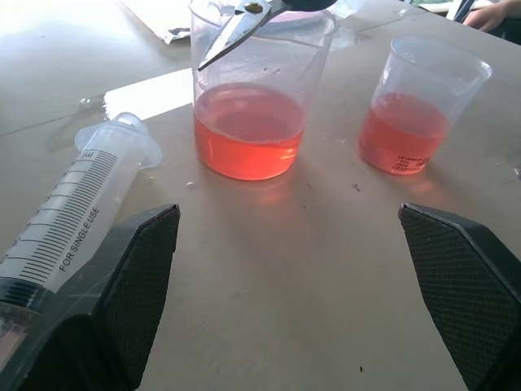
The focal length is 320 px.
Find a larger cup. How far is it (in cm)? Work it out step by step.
Position in the image: (404, 120)
Edges: (375, 91), (455, 122)
Apparent size = sqrt((455 - 375)^2 + (122 - 91)^2) = 86 px
Physical size: about 6.2 cm
Depth = focal length * physical size / apparent size = 320 * 6.2 / 86 = 23.1 cm
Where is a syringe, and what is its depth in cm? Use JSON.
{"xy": [71, 223], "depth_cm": 16.0}
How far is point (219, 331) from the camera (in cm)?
15.9
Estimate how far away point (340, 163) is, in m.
0.27
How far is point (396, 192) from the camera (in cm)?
24.9
